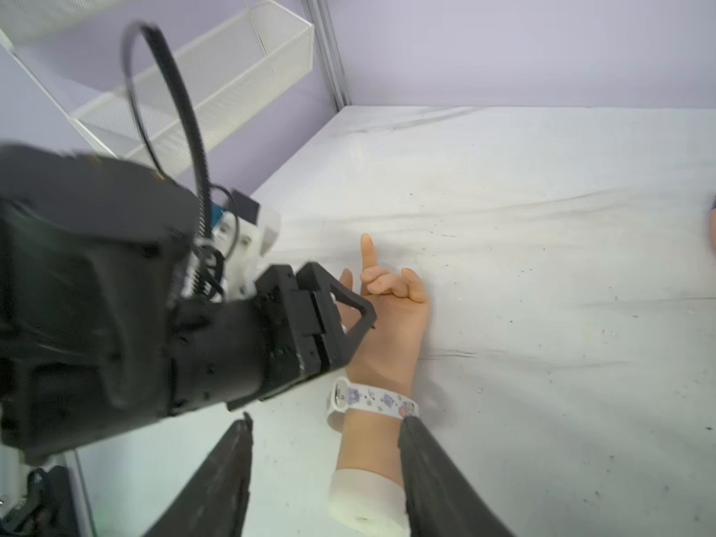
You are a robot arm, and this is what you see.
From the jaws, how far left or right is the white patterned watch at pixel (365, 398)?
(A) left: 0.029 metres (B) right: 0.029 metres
(B)
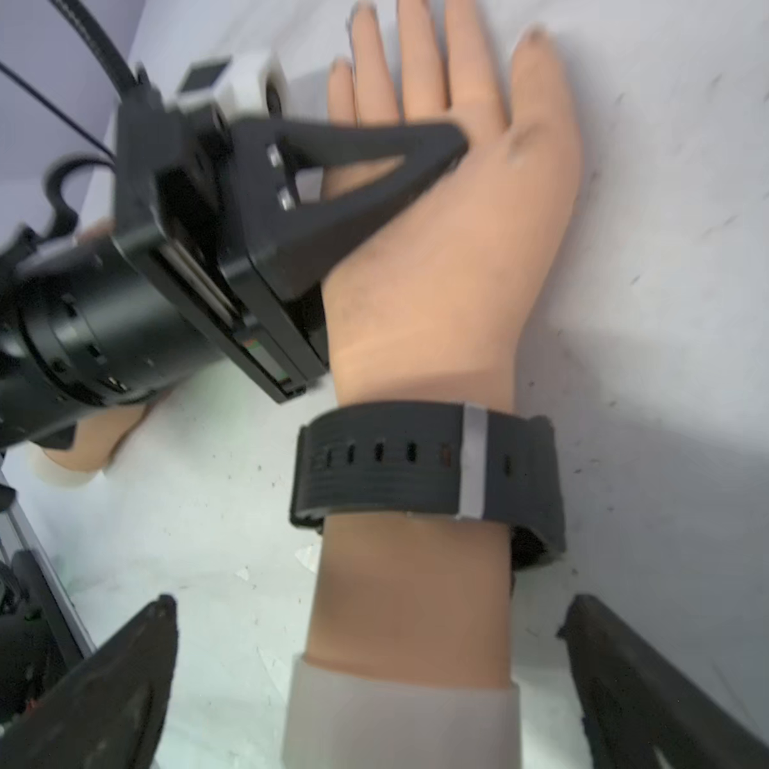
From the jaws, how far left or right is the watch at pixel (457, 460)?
Right: 0.019 metres
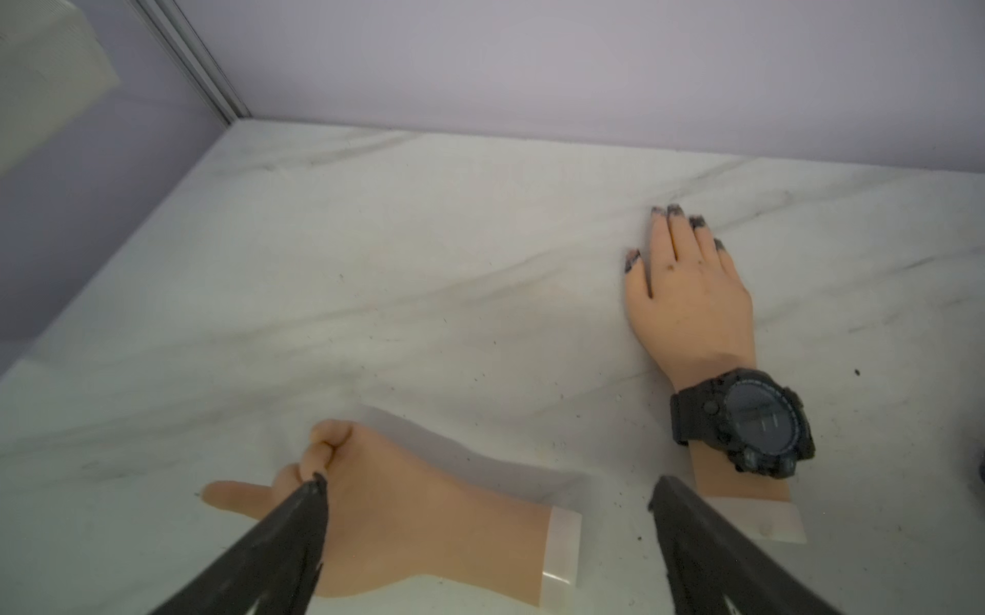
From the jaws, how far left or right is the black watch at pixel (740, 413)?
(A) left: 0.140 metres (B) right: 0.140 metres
(B)
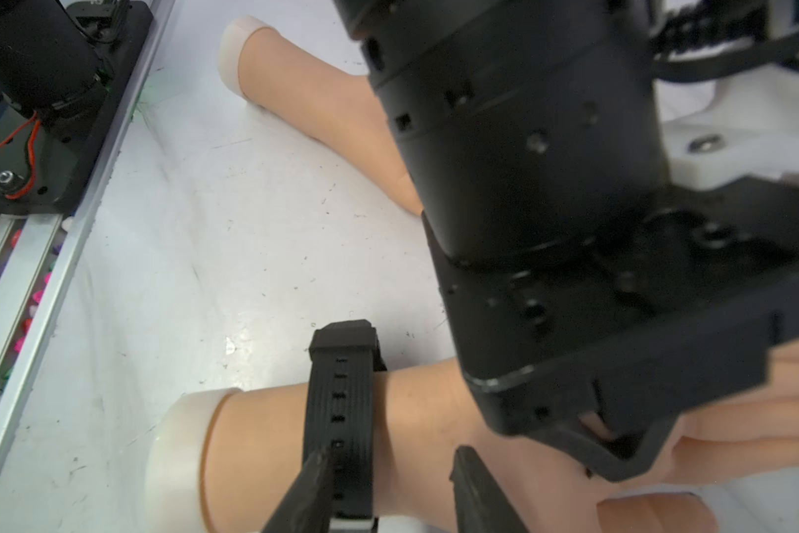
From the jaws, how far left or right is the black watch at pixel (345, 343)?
Left: 0.018 metres
